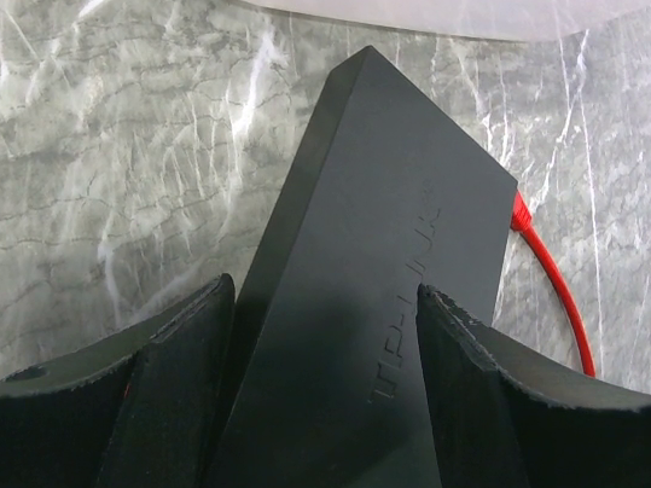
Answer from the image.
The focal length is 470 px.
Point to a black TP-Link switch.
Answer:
(368,307)
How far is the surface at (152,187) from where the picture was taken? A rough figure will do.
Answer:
approx. 0.15 metres
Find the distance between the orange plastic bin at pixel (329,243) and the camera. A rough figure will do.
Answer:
This photo doesn't show any orange plastic bin.
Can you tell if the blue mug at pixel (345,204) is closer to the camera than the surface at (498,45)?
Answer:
I can't find the blue mug in this picture.
